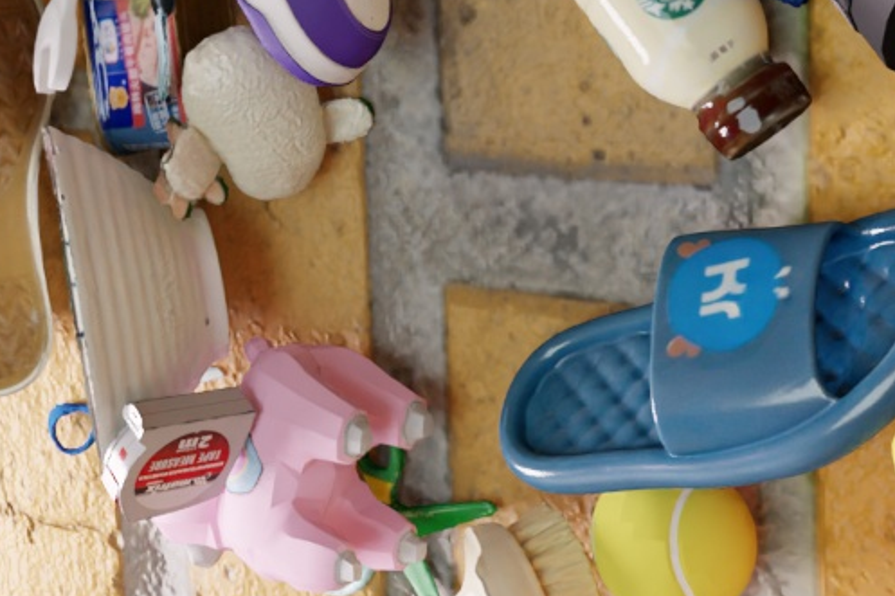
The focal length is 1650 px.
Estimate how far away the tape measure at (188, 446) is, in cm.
73.4
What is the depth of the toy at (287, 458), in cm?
77.8
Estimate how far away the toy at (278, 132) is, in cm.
76.1
